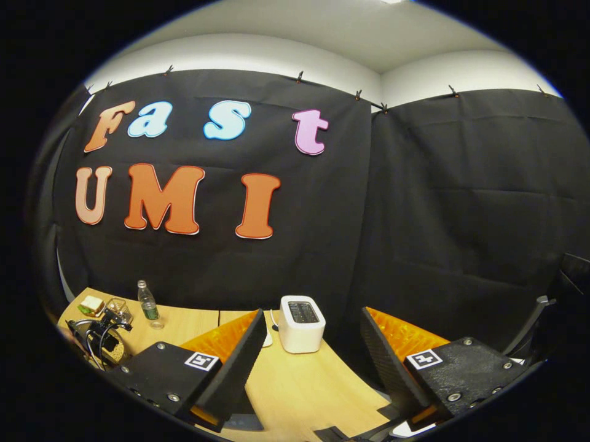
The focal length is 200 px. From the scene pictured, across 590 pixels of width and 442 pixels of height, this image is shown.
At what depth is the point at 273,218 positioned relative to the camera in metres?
0.869

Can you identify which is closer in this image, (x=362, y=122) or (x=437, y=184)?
(x=437, y=184)

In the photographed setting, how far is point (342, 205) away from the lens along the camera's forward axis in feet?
3.189

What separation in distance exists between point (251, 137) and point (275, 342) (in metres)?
0.930

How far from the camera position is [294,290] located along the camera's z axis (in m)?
0.934

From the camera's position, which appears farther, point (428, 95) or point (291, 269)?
point (428, 95)

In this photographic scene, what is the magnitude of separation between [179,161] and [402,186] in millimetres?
1072

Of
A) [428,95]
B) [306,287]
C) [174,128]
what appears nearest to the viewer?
[174,128]

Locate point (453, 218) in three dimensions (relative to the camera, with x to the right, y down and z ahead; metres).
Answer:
(0.643, -0.018, 0.617)

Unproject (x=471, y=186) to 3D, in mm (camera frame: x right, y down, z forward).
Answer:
(703, -165, 548)

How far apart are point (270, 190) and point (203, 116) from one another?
0.527 m

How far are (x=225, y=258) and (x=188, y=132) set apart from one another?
0.664 metres

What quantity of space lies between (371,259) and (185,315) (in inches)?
37.87

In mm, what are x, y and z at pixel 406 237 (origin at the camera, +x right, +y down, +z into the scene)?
(525, 86, 823)

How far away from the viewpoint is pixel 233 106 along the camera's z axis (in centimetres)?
75.2

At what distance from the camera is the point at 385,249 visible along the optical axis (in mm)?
921

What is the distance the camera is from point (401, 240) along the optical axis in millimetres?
844

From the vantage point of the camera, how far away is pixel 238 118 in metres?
0.765

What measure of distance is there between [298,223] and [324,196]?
19.7 cm

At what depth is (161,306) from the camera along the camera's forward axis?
25.97 inches

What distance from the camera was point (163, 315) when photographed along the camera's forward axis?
0.597 meters

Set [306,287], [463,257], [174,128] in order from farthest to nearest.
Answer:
[306,287]
[174,128]
[463,257]
